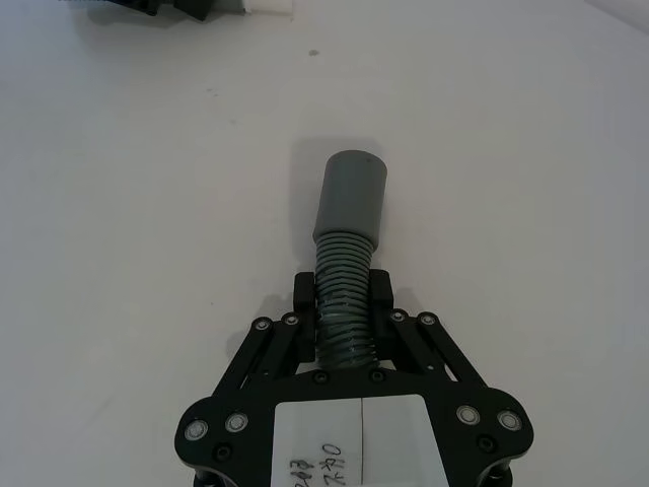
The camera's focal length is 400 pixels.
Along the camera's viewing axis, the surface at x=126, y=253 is 194 millimetres out.
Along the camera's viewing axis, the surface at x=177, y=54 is 237 millimetres out.
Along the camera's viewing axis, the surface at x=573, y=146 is 225 millimetres out.
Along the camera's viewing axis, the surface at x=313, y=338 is 154 millimetres out.
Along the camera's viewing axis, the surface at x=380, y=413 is 106 millimetres out.
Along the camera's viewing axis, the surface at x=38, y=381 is 175 millimetres out.
